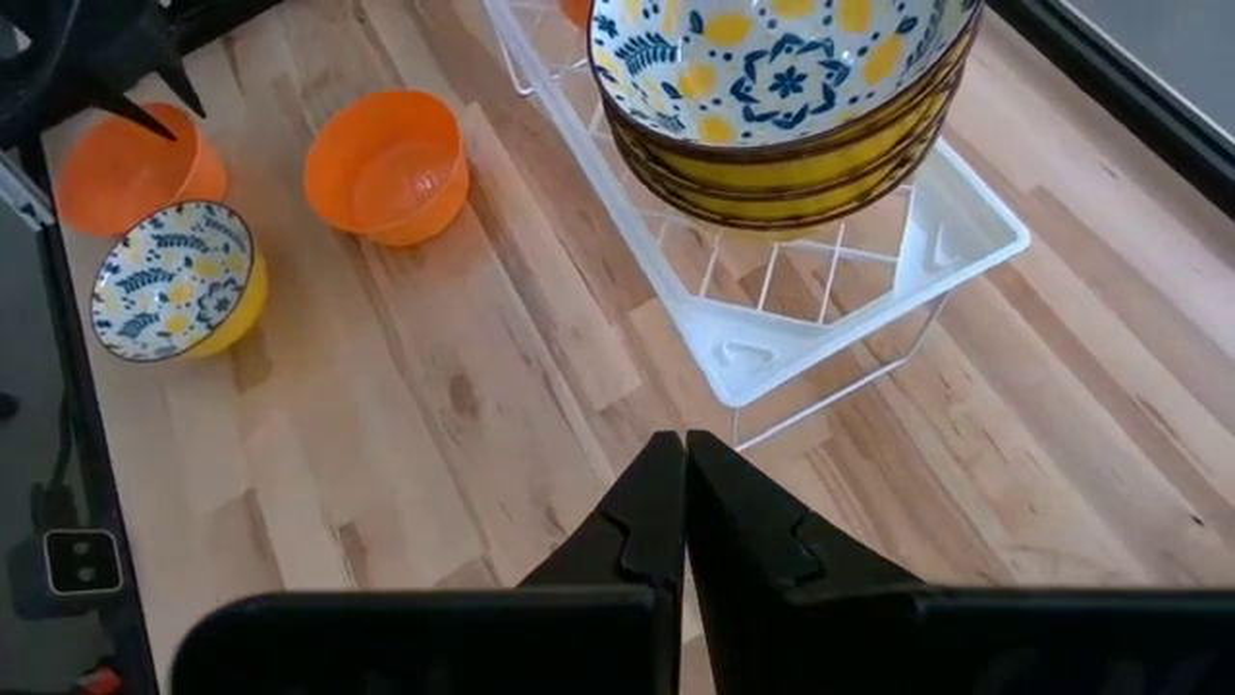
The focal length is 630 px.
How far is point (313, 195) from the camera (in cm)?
44.1
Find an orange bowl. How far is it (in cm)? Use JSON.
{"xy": [388, 180], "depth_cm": 48.0}
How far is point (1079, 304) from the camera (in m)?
0.379
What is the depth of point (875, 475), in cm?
36.5
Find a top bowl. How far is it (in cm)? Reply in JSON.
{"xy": [726, 74], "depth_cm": 23.4}
